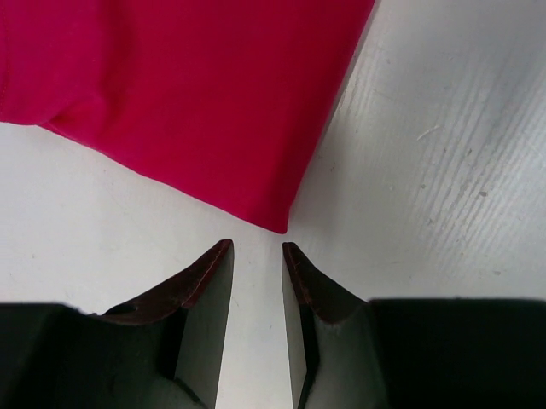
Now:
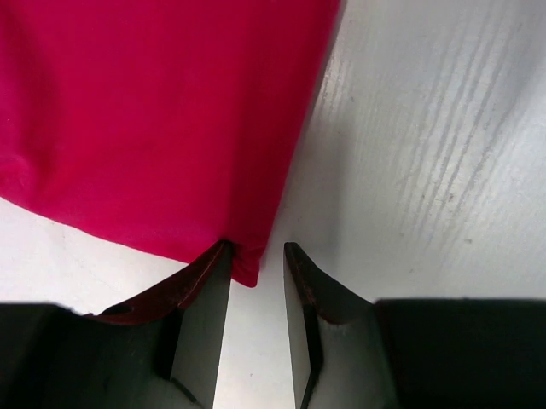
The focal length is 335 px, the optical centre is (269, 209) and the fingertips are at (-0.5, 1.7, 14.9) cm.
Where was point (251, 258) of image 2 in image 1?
[282, 208]
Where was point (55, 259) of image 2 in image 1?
[101, 206]
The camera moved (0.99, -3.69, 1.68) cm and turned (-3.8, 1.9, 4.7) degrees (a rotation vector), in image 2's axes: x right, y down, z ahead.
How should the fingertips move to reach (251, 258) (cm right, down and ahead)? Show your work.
In image 1: (282, 208)
Lens distortion: small
Without the rotation = (282, 208) rotated by (3.8, -1.9, -4.7) degrees = (270, 185)
Parallax in y = 185 - 258 = -73 px
Pixels from centre = 185 - 209 = -24 px
Depth = (focal length · move down - pixels from centre · move ahead) / parallax = (335 · (-3.69) - (-24) · 1.68) / (-73) = (-1236.15 - (-40.32)) / (-73) = -1195.83 / (-73) = 16.4 cm
Right of the camera = (x - centre x) · depth / focal length = (251 - 269) · 16.4 / 335 = -0.9 cm
Down from the camera = (y - centre y) · depth / focal length = (258 - 209) · 16.4 / 335 = 2.4 cm
From the fingertips = (right, down, depth) - fingertips = (-0.9, 2.4, 16.4) - (-0.5, 1.7, 14.9) = (-0.4, 0.7, 1.5) cm
Between the fingers? maybe
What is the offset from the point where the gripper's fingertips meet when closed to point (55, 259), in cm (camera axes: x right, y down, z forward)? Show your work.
In image 1: (101, 206)
Lens distortion: small
Without the rotation = (101, 206) rotated by (3.8, -1.9, -4.7) degrees = (86, 198)
Parallax in y = 198 - 259 = -61 px
Pixels from centre = 198 - 209 = -11 px
Depth = (focal length · move down - pixels from centre · move ahead) / parallax = (335 · (-3.69) - (-11) · 1.68) / (-61) = (-1236.15 - (-18.48)) / (-61) = -1217.67 / (-61) = 20.0 cm
Right of the camera = (x - centre x) · depth / focal length = (55 - 269) · 20.0 / 335 = -12.8 cm
Down from the camera = (y - centre y) · depth / focal length = (259 - 209) · 20.0 / 335 = 3.0 cm
From the fingertips = (right, down, depth) - fingertips = (-12.8, 3.0, 20.0) - (-0.5, 1.7, 14.9) = (-12.3, 1.3, 5.1) cm
Between the fingers? no
